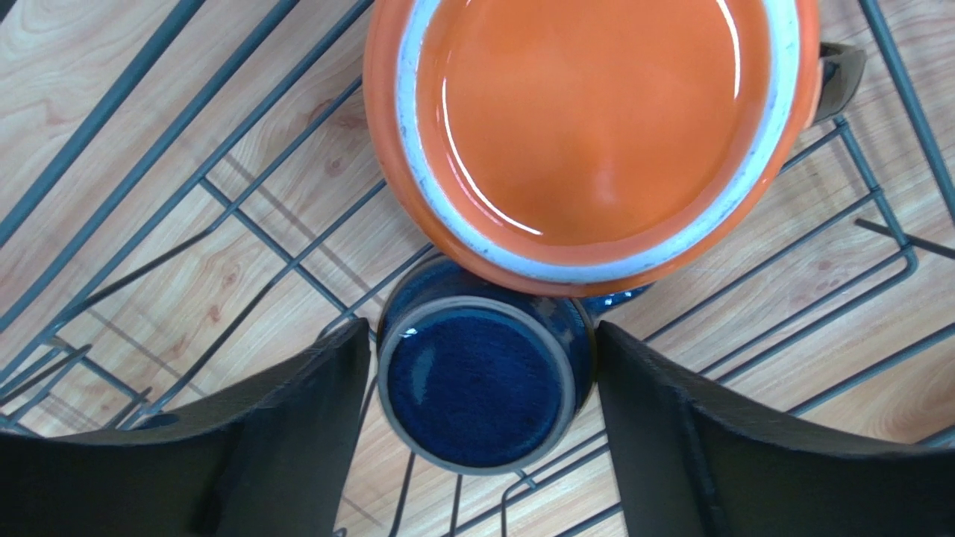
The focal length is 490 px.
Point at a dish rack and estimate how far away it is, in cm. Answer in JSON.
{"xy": [562, 470], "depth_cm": 27.2}
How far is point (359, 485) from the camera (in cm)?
27.8
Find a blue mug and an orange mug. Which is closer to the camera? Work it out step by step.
Blue mug: pixel (486, 345), depth ≈ 11.7 cm
Orange mug: pixel (585, 124), depth ≈ 8.8 cm
Depths: 8.8 < 11.7
Answer: orange mug
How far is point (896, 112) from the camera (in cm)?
18.9
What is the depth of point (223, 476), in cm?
6.6
